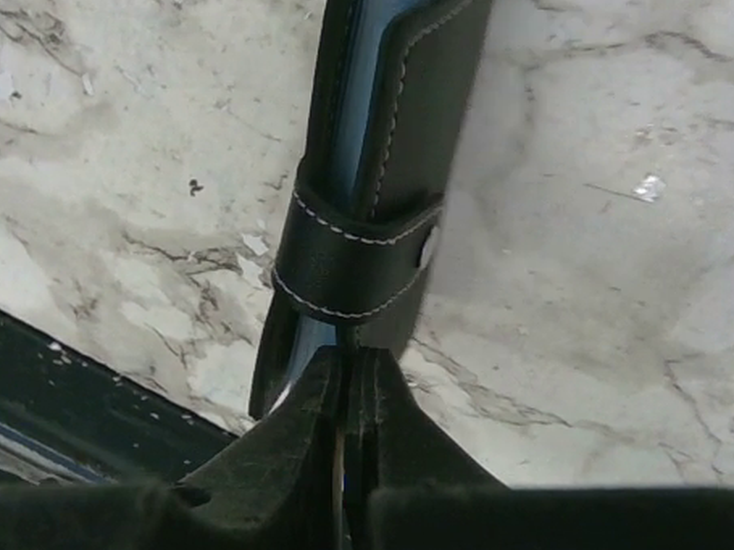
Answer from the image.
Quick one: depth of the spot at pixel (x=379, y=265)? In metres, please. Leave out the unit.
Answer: 0.126
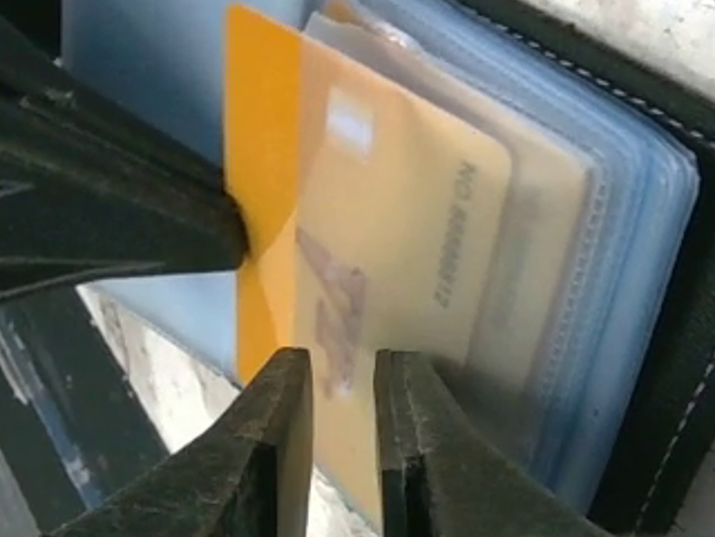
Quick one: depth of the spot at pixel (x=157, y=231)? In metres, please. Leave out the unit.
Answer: 0.164
